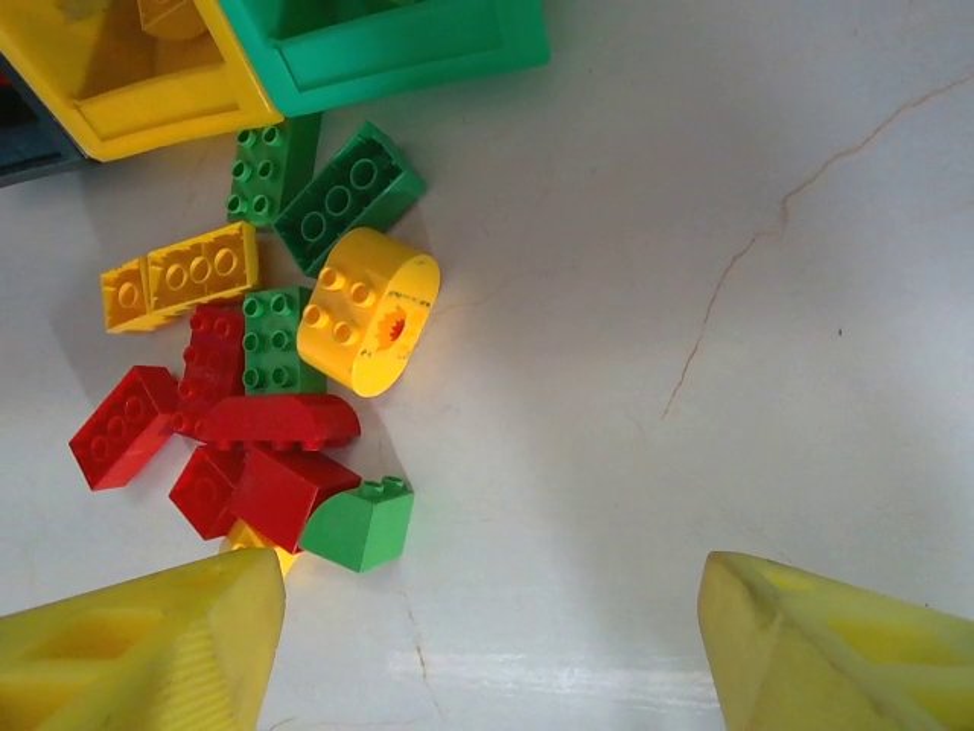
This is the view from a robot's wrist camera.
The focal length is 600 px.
Query: How should the small green brick at [356, 529] be displaced, using the camera's left/right, up/down and forward/back directions, so that it sits where the red block at [130, 427] is?
Result: Left by 0.129m, up by 0.032m and forward by 0.068m.
Query: Does the small green brick at [356, 529] span less than 0.1m in width? (Y/N)
Result: Y.
Query: For grasp planning: is the width of the red block at [130, 427] less than 0.02m? (Y/N)
Result: N.
